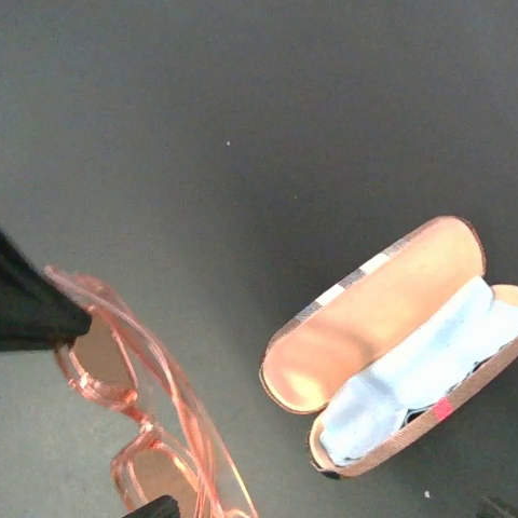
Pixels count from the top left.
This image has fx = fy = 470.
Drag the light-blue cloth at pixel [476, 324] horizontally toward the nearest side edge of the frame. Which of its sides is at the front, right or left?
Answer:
Right.
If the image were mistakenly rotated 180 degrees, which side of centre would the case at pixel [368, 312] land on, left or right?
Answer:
Left.
